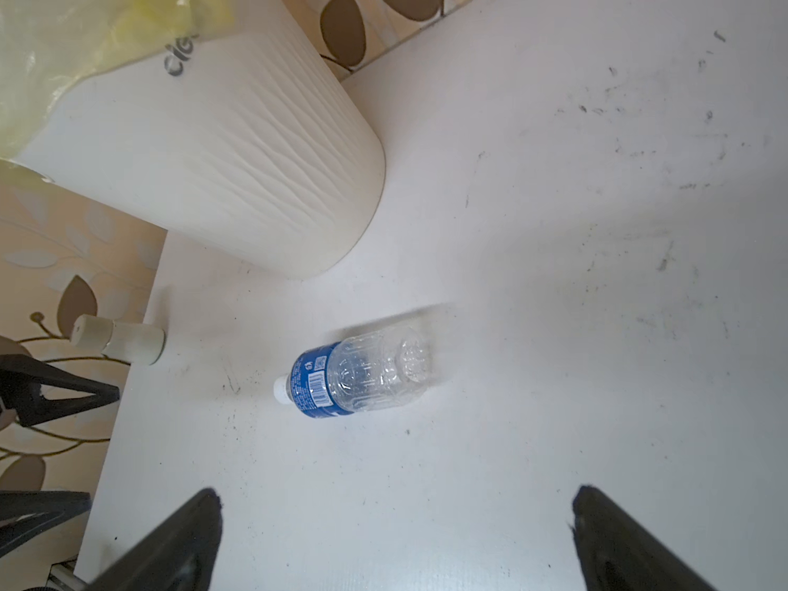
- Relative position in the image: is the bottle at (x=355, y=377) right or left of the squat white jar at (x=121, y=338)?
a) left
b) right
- b
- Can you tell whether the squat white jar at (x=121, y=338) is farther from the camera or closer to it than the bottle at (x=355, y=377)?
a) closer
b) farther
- b
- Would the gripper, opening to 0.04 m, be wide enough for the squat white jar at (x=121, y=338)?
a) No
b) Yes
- a
